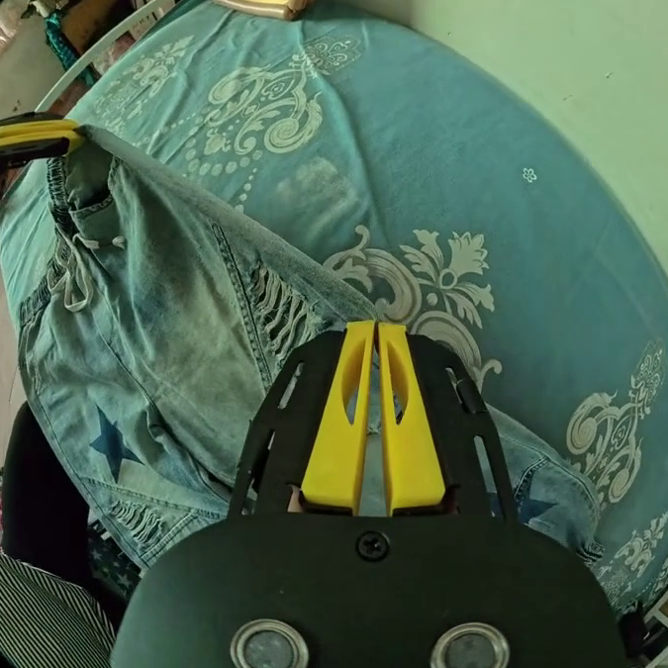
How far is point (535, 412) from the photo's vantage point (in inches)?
10.59

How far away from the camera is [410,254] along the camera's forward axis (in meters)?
0.29

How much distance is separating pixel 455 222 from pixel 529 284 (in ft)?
0.39

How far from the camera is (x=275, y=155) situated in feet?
1.01

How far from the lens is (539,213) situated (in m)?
0.27

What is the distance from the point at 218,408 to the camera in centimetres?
29.7

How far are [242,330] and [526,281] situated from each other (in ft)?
1.09

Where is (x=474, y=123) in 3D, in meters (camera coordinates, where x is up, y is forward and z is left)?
(0.290, 0.279, -0.181)

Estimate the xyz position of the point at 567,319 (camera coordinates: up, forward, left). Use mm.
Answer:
(18, 265, -289)

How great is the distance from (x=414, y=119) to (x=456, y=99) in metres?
0.08

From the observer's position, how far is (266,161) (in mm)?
310

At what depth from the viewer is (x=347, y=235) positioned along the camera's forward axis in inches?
11.68

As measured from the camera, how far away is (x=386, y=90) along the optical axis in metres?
0.29

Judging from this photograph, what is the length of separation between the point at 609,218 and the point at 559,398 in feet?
0.94

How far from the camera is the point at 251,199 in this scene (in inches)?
12.24

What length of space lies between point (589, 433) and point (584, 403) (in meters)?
0.05

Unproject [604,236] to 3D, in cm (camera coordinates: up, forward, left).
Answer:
(14.3, 25.6, -37.9)

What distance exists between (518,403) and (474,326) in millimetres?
109
